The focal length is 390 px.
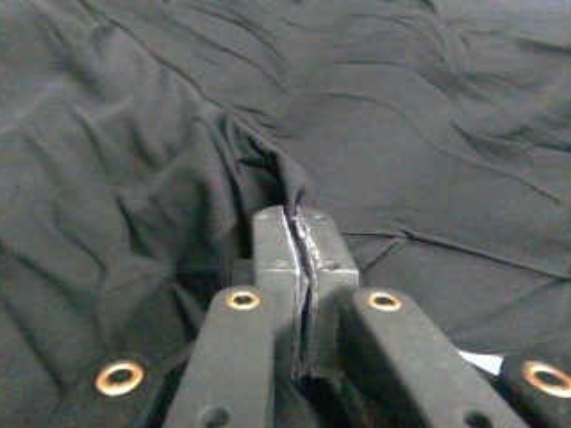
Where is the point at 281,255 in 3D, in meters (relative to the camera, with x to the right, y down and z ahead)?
(-0.001, 0.009, 0.082)

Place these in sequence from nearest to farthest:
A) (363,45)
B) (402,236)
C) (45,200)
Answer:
(45,200)
(402,236)
(363,45)

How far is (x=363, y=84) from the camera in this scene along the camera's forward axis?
16.1 cm

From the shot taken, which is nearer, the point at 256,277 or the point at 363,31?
the point at 256,277

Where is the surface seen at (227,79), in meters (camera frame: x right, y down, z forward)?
(-0.022, -0.051, 0.146)

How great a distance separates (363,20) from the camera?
6.93 inches

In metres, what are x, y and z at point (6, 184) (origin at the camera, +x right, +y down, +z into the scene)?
(-0.085, -0.009, 0.110)

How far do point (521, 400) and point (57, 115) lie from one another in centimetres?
14.0

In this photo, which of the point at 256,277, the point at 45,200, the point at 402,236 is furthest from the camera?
the point at 402,236

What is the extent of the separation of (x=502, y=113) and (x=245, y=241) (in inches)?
5.51

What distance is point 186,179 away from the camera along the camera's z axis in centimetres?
10.2

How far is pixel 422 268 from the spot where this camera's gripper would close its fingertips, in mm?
52

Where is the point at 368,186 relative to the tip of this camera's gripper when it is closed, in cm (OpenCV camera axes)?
(2.9, -1.8, 3.0)

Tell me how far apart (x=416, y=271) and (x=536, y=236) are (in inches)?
2.20

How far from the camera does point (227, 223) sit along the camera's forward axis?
0.097 m

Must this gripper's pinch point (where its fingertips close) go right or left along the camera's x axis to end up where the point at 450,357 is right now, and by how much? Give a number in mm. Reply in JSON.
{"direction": "right", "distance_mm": 24}

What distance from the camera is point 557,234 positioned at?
15.5 centimetres

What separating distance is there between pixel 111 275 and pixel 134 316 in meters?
0.024

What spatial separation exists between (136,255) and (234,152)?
0.042 meters

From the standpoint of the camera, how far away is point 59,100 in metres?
0.125

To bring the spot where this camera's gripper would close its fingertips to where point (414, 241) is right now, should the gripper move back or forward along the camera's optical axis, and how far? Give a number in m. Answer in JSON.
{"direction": "forward", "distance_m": 0.026}

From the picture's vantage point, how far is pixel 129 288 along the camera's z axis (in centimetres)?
10.5

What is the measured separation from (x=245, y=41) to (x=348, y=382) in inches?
5.20

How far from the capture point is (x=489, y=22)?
0.659 feet

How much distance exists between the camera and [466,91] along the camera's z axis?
0.177 metres

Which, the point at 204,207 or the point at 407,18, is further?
the point at 407,18

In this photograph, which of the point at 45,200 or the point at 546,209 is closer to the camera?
the point at 45,200
